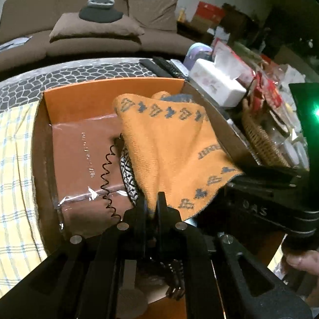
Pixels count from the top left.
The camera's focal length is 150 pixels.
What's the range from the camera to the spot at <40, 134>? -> 12.5 centimetres
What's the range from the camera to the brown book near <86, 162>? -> 15.6 centimetres
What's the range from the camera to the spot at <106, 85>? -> 18.6 centimetres
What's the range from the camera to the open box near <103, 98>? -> 19.9 centimetres
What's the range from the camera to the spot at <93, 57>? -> 69.5 centimetres
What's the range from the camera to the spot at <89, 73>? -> 33.7 centimetres
